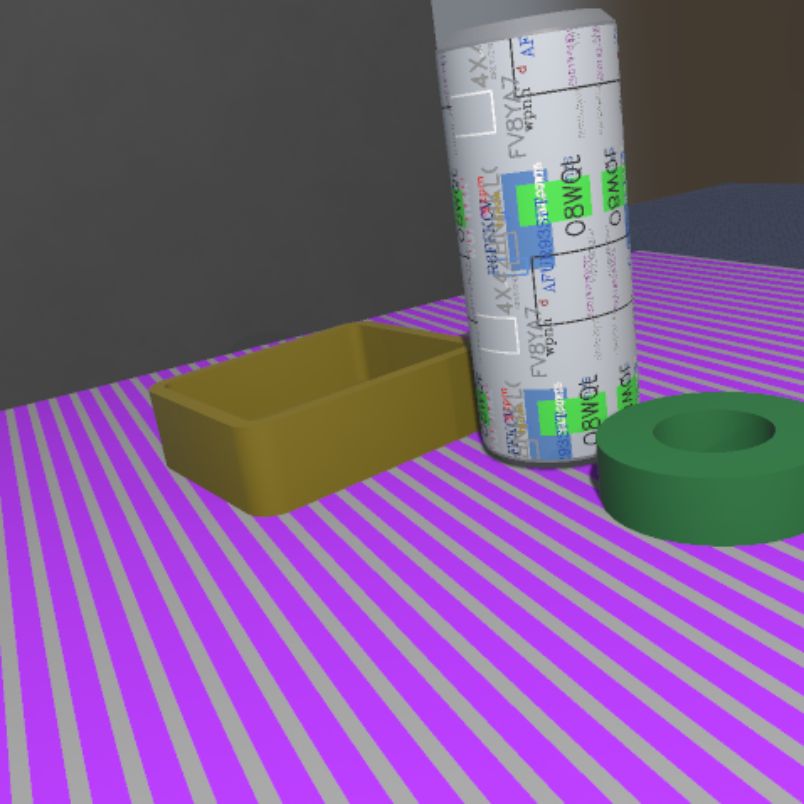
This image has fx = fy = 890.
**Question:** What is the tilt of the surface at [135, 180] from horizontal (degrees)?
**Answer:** 90

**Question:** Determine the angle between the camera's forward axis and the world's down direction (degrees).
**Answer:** 72

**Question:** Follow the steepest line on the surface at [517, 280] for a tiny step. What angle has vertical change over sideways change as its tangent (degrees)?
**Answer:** 90

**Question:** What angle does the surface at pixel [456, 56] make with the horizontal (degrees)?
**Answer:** 89

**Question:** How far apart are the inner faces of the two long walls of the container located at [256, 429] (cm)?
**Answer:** 7.4

